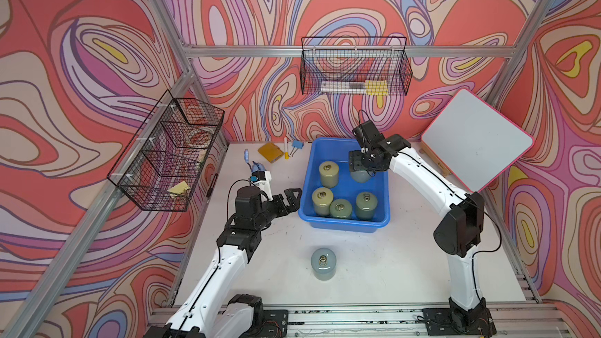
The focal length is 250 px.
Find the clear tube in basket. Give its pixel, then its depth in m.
(352, 87), 0.828 m
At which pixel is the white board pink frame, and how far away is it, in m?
(478, 147), 0.975 m
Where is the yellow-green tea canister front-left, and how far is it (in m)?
(322, 197), 0.918 m
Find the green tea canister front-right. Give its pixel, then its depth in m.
(366, 202), 0.914 m
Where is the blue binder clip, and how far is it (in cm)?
(296, 144), 120.9 cm
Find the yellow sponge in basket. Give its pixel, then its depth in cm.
(181, 186), 72.8 cm
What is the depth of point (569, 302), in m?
0.731
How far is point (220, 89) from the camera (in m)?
1.036
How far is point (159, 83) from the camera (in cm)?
80.9
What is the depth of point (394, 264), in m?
0.867
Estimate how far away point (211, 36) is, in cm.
88.6
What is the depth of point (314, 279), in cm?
83.1
